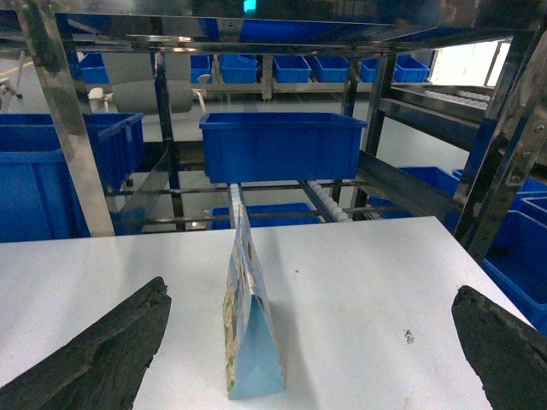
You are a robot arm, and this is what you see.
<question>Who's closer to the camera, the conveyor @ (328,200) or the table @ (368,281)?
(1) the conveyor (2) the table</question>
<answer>(2)</answer>
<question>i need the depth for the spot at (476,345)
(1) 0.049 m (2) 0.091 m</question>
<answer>(2)</answer>
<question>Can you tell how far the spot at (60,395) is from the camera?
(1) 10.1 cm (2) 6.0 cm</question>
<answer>(2)</answer>
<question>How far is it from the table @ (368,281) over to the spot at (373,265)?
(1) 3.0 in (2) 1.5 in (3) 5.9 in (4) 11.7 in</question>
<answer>(2)</answer>
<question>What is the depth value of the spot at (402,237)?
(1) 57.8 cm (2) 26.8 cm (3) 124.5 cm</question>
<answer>(1)</answer>
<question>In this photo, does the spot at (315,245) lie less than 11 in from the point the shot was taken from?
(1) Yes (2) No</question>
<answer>(2)</answer>
